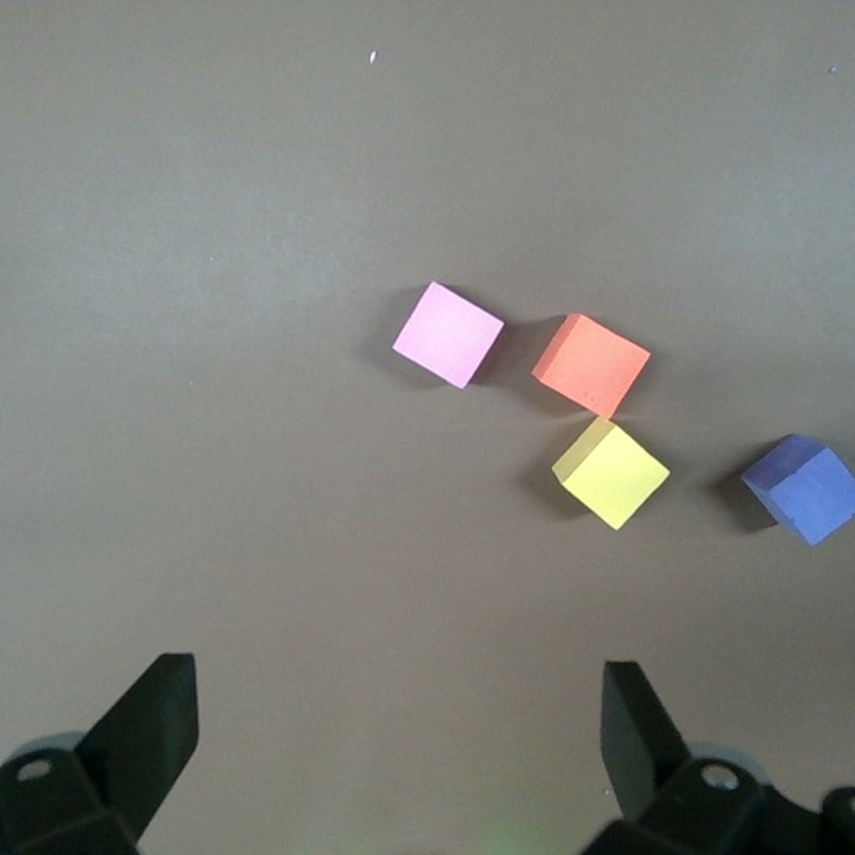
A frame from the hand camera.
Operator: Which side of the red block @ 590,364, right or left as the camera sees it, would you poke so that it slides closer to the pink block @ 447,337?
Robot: right
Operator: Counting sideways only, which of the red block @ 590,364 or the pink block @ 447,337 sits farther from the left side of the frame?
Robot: the red block
